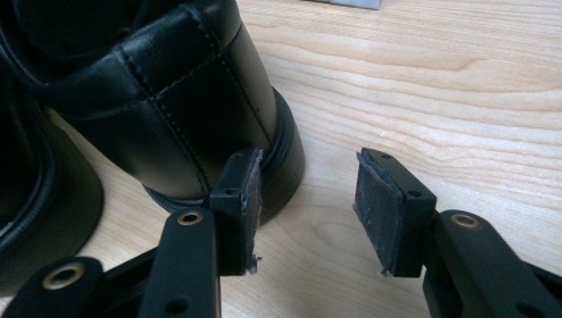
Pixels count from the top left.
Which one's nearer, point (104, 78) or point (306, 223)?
point (104, 78)
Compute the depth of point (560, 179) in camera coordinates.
around 13.4 centimetres
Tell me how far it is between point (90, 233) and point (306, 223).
around 12.0 centimetres
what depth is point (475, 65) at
around 17.0 centimetres
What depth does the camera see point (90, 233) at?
around 16.0 centimetres
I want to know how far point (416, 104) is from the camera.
around 16.4 centimetres
